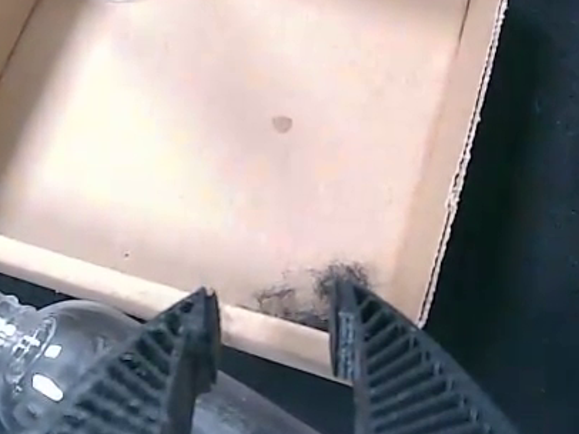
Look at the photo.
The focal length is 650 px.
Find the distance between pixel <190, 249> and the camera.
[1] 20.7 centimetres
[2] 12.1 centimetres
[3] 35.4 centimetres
1
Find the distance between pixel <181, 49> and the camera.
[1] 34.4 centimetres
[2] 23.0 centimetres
2
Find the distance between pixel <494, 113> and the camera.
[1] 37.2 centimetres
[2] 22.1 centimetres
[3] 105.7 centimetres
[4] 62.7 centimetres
2
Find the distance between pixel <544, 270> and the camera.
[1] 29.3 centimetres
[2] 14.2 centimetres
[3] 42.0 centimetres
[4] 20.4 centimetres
4
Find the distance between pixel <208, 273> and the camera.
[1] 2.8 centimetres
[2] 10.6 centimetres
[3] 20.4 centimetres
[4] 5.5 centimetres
3
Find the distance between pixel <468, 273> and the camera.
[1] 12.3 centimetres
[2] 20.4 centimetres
2
